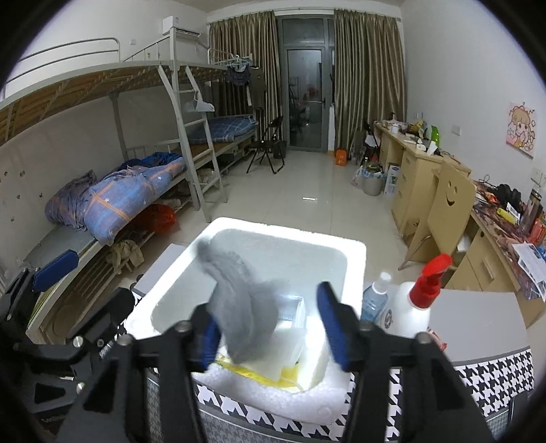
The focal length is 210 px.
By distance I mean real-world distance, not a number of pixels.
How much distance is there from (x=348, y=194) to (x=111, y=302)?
7.808 ft

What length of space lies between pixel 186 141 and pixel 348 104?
8.573 feet

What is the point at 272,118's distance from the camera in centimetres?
320.4

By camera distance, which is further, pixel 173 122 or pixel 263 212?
pixel 173 122

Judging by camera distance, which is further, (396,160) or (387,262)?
(396,160)

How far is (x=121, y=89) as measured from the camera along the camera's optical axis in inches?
53.26

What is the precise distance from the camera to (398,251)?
1.465 m

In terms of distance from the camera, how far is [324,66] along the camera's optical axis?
2570 millimetres

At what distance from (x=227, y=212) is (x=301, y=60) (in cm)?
291.9

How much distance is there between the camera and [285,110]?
10.549ft

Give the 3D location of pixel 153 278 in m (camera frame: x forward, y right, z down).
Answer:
(0.379, -0.250, 0.096)

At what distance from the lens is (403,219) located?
5.041 ft

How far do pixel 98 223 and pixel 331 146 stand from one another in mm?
3501

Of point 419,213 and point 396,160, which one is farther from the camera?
point 396,160

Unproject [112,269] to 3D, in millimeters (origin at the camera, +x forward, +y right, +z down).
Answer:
(1289, -1278, 295)

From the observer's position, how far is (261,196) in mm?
2226

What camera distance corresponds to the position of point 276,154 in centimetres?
311.8

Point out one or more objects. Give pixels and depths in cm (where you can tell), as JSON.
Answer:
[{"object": "white foam box", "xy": [354, 272], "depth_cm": 17.3}, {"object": "grey sock", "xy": [239, 303]}]
